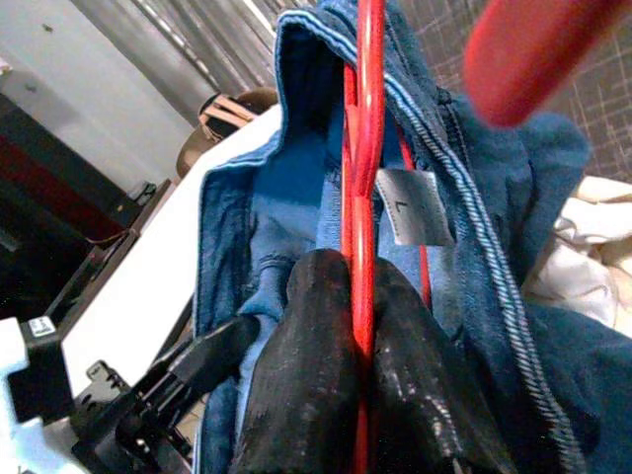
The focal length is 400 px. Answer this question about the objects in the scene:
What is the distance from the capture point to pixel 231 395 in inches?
8.63

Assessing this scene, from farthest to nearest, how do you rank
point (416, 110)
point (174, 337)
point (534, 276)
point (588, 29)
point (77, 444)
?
point (174, 337), point (534, 276), point (77, 444), point (416, 110), point (588, 29)

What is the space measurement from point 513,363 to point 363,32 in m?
0.090

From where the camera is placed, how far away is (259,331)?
227mm

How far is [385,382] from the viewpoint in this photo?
0.061m

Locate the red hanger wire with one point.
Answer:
(363, 178)

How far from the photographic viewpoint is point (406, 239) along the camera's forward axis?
94 mm

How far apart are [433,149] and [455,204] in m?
0.017

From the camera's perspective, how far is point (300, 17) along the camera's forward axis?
11.5cm

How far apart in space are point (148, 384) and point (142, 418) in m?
0.018

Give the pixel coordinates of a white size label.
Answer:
[415, 205]

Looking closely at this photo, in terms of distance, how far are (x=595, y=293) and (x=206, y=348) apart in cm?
24.7

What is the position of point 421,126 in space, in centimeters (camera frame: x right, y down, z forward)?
(2.9, -2.9, 10.9)

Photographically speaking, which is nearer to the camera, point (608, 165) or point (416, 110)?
point (416, 110)

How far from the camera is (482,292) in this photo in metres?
0.112

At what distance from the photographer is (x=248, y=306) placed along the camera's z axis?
232 mm

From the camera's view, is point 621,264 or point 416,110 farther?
point 621,264

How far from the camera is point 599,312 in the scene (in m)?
0.253

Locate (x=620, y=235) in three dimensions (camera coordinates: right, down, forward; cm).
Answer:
(17.7, 0.0, 23.0)
